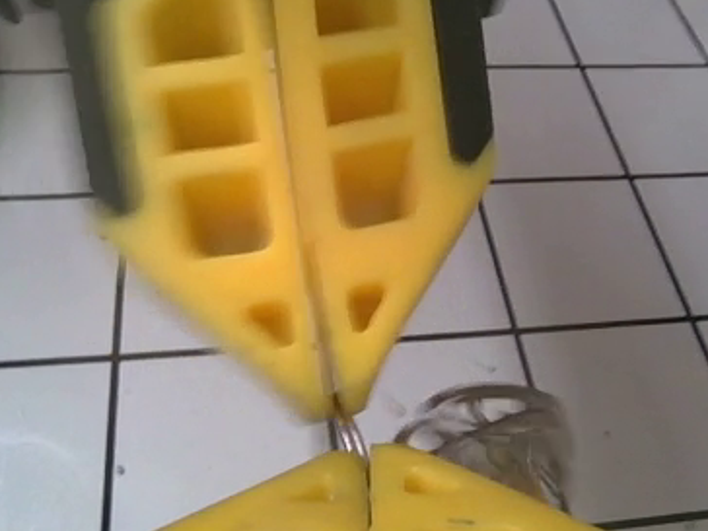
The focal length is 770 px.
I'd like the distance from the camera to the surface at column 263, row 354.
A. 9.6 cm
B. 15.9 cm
A.
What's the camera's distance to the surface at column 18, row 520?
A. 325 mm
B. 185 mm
A.
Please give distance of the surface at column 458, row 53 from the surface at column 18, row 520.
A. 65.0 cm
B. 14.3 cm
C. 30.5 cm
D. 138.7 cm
C.
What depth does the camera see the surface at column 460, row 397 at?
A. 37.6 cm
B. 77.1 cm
A.
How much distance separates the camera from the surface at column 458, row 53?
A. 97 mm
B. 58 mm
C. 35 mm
A.
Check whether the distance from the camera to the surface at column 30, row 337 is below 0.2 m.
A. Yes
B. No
B.
